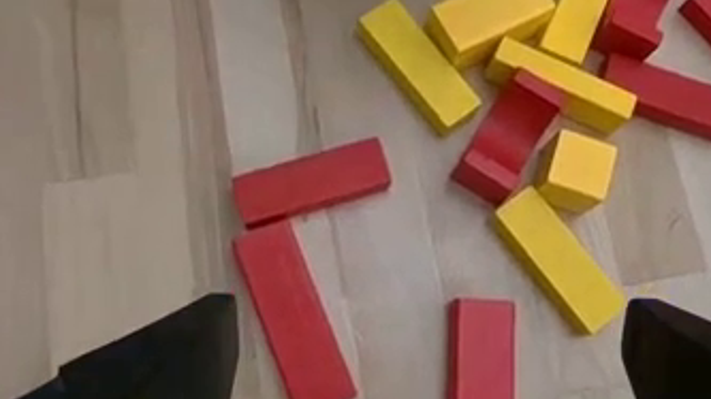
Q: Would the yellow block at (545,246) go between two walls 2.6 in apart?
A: yep
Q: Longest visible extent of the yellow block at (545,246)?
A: About 2.9 in.
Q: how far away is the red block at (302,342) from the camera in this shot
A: Maybe 12.6 in.
